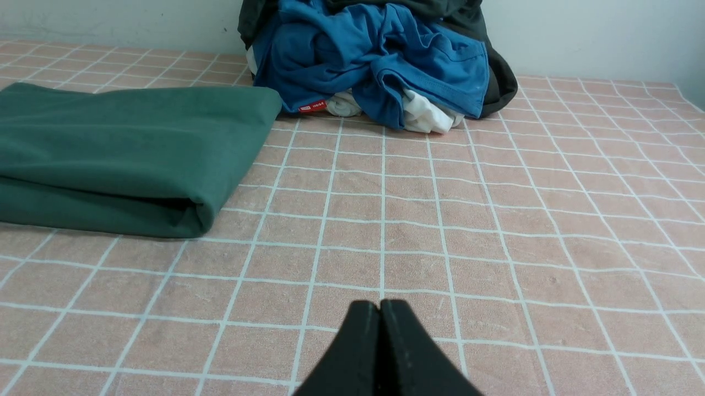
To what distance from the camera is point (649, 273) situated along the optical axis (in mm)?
377

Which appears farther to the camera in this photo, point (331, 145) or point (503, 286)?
point (331, 145)

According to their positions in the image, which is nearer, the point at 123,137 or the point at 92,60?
the point at 123,137

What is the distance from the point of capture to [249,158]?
0.44m

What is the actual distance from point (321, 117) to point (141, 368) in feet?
1.18

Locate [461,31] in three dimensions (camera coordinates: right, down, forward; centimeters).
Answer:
(11.7, -21.0, 59.6)

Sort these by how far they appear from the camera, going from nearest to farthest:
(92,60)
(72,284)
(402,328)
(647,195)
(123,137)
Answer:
(402,328) < (72,284) < (123,137) < (647,195) < (92,60)

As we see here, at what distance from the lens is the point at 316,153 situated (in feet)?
1.61

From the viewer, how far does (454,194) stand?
44.7 centimetres

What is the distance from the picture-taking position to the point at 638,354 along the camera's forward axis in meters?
0.31

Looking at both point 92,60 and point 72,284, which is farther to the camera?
point 92,60

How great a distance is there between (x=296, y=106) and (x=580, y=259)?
330 millimetres

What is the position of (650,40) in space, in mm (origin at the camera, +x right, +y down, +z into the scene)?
(417, -243, 729)

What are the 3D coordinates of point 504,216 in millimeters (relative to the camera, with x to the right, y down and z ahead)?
(120, 8, 425)

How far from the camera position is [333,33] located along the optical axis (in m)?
0.50

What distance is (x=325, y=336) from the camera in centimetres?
29.5

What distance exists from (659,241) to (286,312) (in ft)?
1.02

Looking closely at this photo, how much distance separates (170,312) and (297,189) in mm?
162

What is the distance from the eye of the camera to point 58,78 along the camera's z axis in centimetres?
60.2

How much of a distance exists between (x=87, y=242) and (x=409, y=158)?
290 millimetres

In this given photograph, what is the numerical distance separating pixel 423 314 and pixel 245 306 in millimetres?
112

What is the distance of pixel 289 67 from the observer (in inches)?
21.28

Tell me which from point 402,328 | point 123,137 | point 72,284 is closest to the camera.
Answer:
point 402,328
